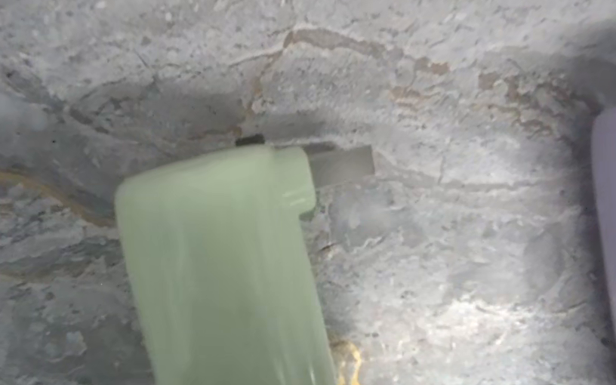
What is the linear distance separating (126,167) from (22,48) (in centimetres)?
3.3

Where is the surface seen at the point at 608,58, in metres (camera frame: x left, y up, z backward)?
(-0.074, 0.030, -0.134)

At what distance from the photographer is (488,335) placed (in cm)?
13.7

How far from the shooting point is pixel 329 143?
0.409 feet

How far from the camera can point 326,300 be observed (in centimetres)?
12.9

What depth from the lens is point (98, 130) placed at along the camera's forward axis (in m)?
0.116

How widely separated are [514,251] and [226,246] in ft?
0.270

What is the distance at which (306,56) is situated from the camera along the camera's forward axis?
121 millimetres

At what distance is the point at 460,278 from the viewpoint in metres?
0.134

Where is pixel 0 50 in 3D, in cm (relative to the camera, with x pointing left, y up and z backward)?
(6.9, 3.0, -11.1)

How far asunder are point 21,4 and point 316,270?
8.9 cm

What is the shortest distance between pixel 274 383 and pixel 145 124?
63mm

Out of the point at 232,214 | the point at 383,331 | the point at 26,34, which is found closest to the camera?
the point at 232,214

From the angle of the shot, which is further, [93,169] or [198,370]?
[93,169]

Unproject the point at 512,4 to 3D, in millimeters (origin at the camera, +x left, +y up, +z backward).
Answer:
(-48, 42, -128)

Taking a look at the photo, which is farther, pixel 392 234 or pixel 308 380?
pixel 392 234

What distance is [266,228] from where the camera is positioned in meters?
0.092

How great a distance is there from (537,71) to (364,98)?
4.4cm

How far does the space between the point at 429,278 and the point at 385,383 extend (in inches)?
1.13

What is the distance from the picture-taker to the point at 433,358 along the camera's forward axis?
5.34 inches

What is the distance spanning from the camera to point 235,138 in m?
0.121

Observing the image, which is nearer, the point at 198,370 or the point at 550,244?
the point at 198,370

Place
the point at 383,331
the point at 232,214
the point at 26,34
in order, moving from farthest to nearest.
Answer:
1. the point at 383,331
2. the point at 26,34
3. the point at 232,214
